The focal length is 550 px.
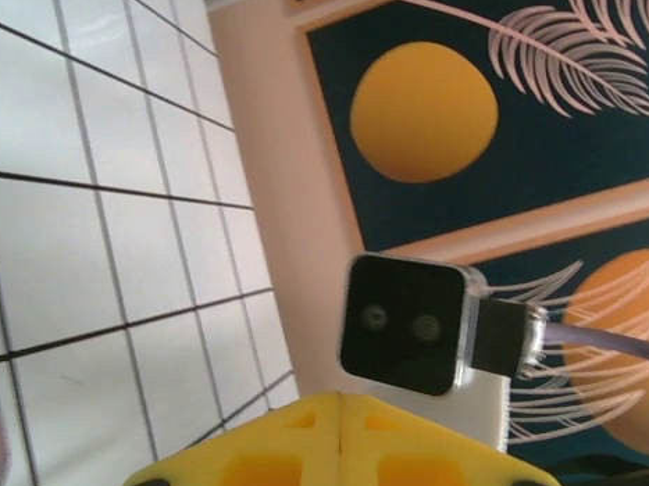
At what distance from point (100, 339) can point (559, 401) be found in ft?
1.710

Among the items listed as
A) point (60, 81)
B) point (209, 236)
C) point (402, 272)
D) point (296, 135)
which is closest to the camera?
point (402, 272)

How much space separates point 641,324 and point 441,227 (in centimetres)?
25.0

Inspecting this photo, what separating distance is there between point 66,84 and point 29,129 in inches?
2.38

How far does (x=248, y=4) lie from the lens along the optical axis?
0.738 meters

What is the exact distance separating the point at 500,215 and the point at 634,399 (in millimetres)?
255

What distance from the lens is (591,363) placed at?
0.633 m

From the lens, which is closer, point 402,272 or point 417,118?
point 402,272

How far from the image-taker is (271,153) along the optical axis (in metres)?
0.722

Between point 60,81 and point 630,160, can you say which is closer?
point 60,81

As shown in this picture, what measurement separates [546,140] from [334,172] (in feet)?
0.859

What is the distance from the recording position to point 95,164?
0.395 m

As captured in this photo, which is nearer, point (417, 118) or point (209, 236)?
point (209, 236)

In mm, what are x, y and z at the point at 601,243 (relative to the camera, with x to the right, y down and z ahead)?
(320, 1, 630)

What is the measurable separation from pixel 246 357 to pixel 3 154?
12.05 inches

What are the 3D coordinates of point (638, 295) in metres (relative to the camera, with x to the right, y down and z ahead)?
(0.358, 0.059, 0.620)

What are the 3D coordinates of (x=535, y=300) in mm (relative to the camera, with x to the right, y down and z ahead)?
(250, 68, 649)

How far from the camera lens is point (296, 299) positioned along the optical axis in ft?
2.286

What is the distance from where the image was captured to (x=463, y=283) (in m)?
0.168

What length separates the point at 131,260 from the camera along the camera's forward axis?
409 millimetres

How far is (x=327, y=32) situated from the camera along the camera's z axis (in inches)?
28.02

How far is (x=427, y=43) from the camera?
26.72 inches

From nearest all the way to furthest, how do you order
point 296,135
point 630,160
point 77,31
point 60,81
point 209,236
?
point 60,81 < point 77,31 < point 209,236 < point 630,160 < point 296,135
